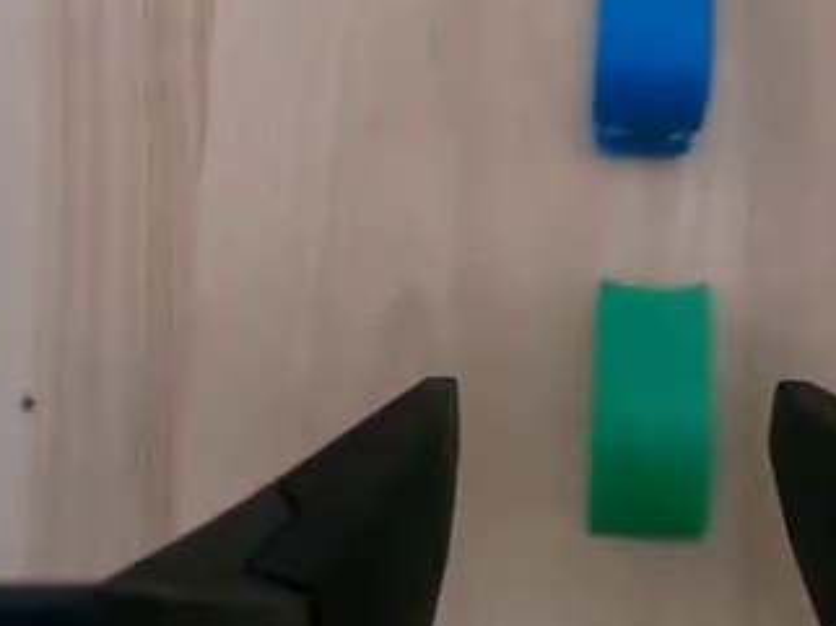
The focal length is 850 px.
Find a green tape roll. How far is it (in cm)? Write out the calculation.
Pixel: (658, 377)
Endpoints: (649, 535), (659, 289)
Size in the image = √((659 - 649)² + (535 - 289)²) = 246 px
True size ≈ 3.6 cm
Depth = focal length · true size / size in the image = 850 · 3.6 / 246 = 12.4 cm
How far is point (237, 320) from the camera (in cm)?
14.1
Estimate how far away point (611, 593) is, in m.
0.134
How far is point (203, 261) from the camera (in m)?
0.143
